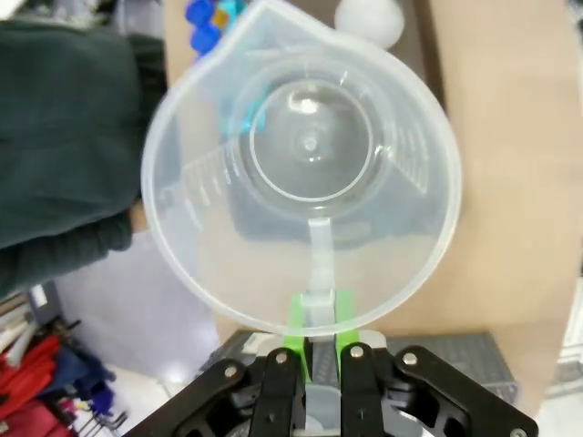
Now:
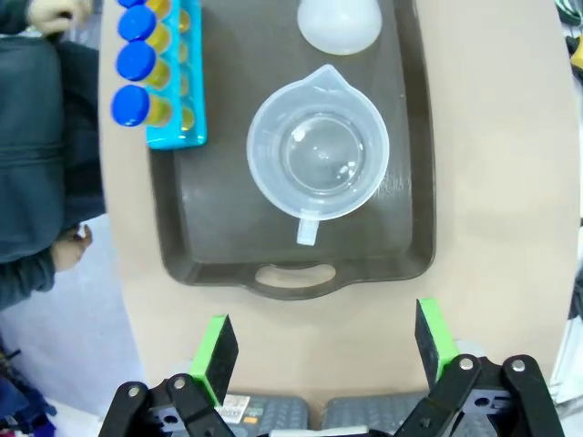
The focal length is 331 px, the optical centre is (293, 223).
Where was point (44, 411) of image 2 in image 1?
[103, 378]
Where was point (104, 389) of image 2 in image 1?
[163, 352]
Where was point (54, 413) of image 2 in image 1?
[113, 379]
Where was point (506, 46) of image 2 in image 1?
[514, 31]
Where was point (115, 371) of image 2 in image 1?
[174, 334]
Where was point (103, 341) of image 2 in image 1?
[163, 306]
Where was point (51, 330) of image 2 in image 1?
[112, 298]
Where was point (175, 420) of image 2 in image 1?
on the gripper
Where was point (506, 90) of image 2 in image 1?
[515, 70]
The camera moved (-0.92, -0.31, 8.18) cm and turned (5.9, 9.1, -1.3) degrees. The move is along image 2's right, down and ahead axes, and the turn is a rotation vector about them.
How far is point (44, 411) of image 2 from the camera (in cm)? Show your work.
In image 1: (103, 378)
Lens distortion: too large to triangulate
Depth by eye: about 170.2 cm
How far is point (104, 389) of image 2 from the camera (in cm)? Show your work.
In image 1: (163, 352)
Lens distortion: too large to triangulate
Depth by eye: about 158.1 cm
